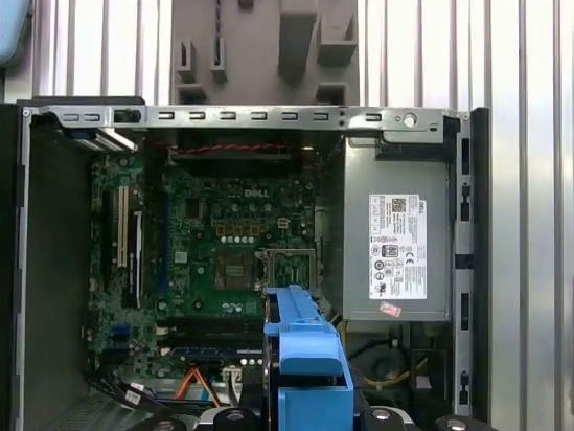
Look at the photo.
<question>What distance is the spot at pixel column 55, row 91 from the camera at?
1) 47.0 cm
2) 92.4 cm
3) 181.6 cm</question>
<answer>1</answer>
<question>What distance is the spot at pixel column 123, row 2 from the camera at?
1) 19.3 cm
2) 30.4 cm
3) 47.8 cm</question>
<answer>3</answer>
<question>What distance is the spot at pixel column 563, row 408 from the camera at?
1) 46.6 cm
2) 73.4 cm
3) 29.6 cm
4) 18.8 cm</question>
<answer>1</answer>
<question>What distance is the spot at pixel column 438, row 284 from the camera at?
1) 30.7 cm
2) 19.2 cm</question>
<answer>1</answer>
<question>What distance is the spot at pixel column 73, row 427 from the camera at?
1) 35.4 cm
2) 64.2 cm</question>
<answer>1</answer>
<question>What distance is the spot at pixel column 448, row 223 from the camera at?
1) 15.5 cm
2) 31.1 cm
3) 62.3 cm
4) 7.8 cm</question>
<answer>2</answer>
